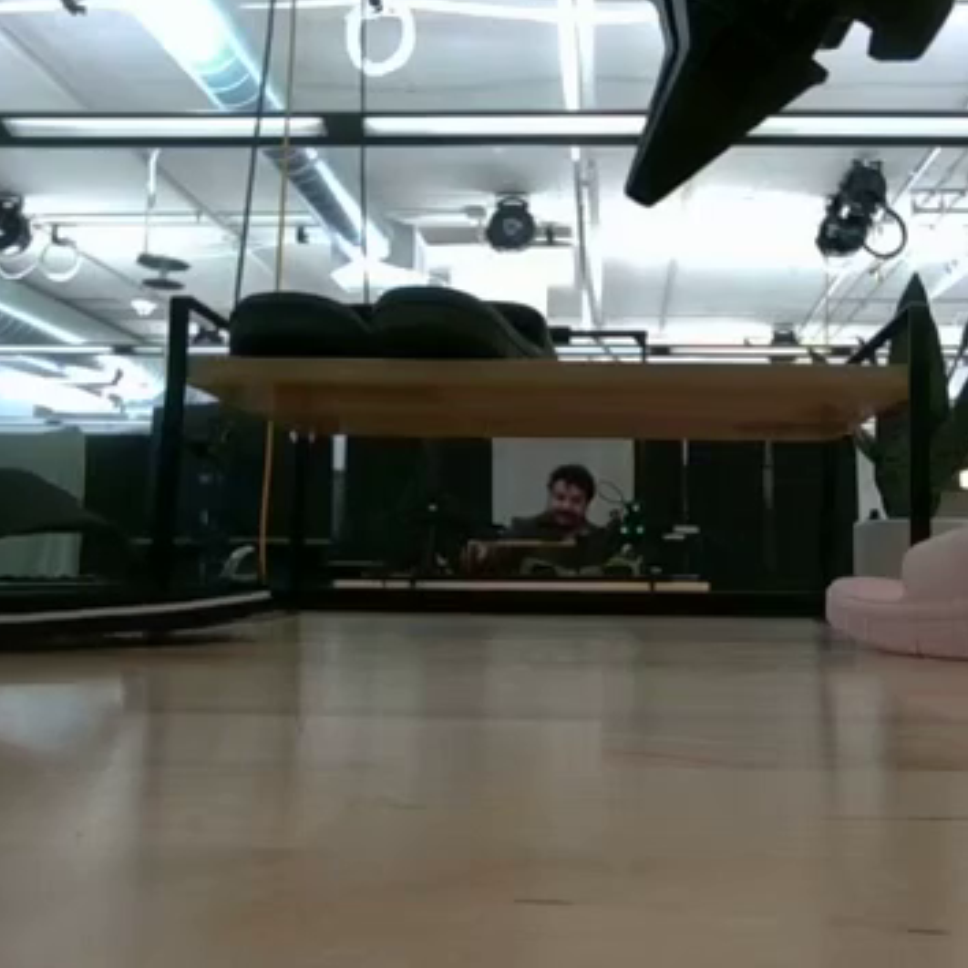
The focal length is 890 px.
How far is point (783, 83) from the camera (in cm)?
31.1
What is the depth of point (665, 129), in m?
0.322
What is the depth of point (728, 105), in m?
0.319
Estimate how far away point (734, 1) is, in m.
0.285
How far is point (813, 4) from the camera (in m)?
0.288
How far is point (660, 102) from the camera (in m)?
0.332
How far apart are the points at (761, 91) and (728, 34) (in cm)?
2.2
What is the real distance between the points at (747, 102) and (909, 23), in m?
0.081
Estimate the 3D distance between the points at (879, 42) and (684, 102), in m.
0.071
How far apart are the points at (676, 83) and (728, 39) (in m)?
0.023
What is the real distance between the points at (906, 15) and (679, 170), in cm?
10.5
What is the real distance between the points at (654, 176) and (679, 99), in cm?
2.8
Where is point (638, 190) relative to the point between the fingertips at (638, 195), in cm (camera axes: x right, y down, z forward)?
0.0, 0.0, -0.6
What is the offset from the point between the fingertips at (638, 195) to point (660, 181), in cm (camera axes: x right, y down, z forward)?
0.8, -0.3, -0.8
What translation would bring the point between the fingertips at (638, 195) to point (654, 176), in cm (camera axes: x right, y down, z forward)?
0.6, -0.4, -0.9
